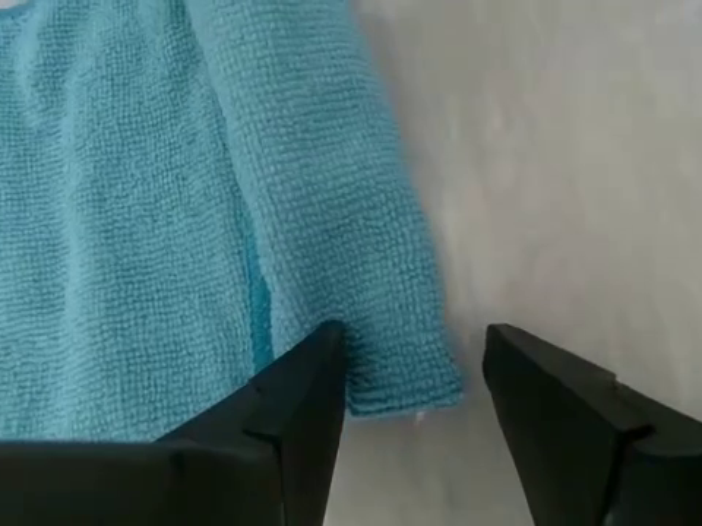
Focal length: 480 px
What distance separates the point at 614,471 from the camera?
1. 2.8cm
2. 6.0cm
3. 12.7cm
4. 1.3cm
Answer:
2.
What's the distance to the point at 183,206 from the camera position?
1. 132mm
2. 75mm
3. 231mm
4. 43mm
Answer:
1.
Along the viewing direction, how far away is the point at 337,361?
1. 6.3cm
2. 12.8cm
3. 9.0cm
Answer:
3.
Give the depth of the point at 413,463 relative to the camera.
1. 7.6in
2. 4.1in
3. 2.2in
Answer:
2.
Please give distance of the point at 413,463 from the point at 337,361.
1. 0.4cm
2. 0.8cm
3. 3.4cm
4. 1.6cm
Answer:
3.
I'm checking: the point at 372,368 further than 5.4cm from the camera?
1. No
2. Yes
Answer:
2.
